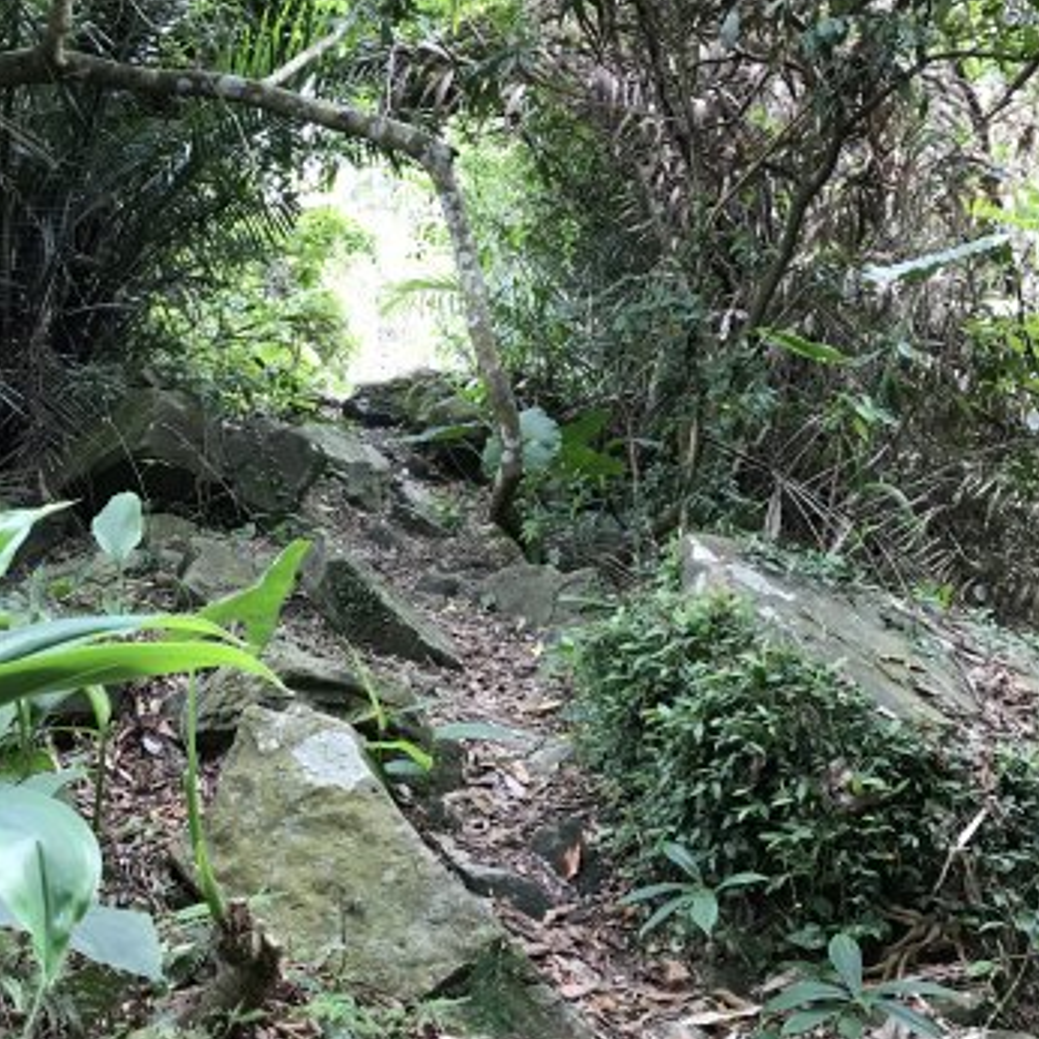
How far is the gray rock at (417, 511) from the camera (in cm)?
595.3
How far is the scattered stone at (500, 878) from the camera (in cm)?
323.8
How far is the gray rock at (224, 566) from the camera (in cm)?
403.1
